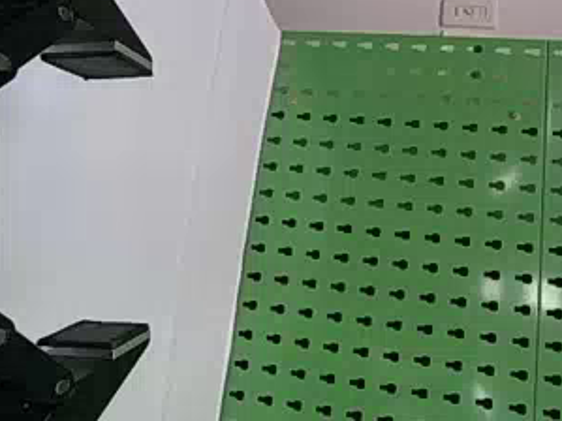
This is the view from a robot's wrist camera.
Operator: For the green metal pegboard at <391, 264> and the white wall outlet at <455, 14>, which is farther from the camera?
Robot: the white wall outlet
